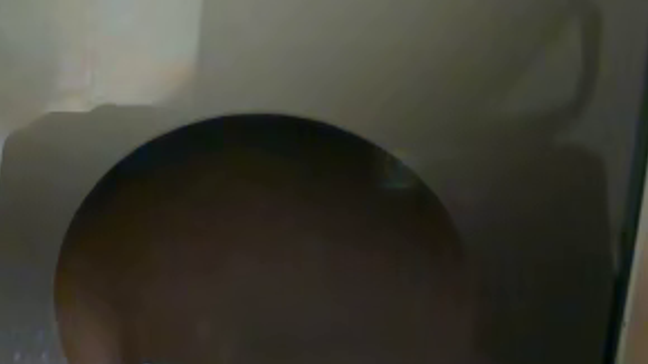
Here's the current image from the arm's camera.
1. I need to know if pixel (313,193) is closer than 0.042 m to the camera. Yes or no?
no
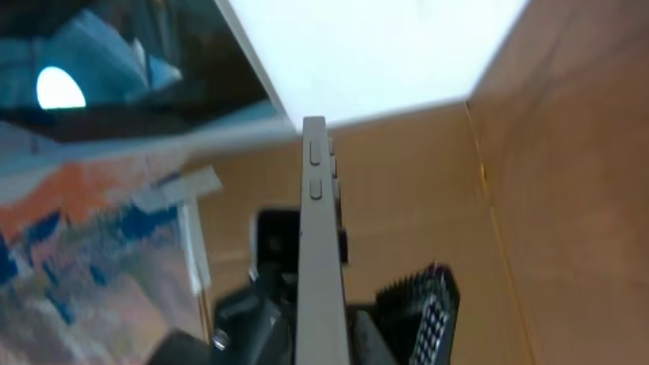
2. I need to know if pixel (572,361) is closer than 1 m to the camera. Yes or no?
yes
